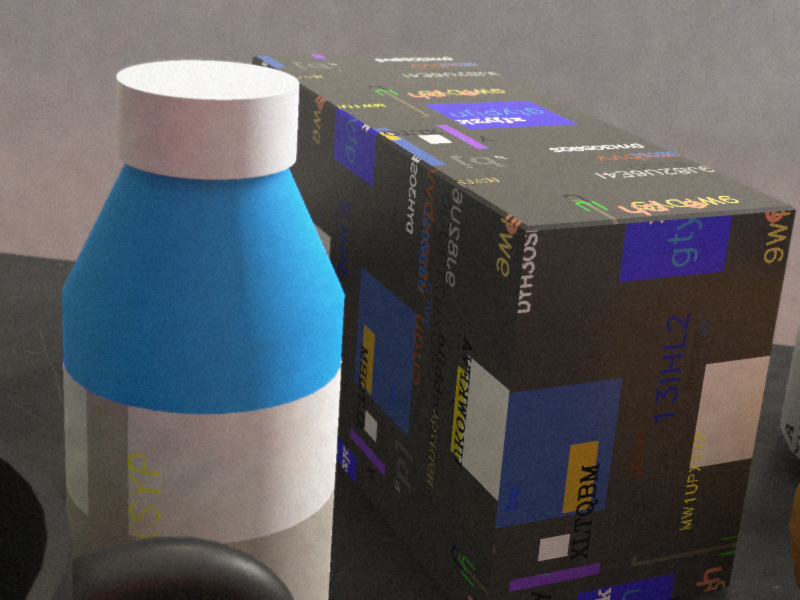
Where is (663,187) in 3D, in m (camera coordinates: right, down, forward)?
(0.057, -0.024, 0.291)

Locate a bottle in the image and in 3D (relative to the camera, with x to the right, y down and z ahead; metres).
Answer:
(205, 330), at (-0.031, 0.005, 0.216)

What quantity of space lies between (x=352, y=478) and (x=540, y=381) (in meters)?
0.096

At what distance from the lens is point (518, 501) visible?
0.924 feet

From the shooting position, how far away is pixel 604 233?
0.266 metres

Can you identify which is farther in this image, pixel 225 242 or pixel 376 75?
pixel 376 75

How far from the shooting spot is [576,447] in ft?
0.928

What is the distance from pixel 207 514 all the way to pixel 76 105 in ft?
1.504

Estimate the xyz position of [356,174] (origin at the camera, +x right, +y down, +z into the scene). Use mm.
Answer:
(-11, -31, 333)

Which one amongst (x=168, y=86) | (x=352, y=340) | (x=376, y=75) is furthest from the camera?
(x=376, y=75)

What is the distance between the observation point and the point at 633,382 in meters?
0.283

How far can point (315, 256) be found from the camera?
0.231 meters

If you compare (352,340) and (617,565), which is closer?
(617,565)

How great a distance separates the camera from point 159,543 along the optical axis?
0.637ft

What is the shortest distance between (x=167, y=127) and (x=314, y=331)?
4.1 centimetres

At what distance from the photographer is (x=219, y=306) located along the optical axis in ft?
0.712

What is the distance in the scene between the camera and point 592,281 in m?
0.269
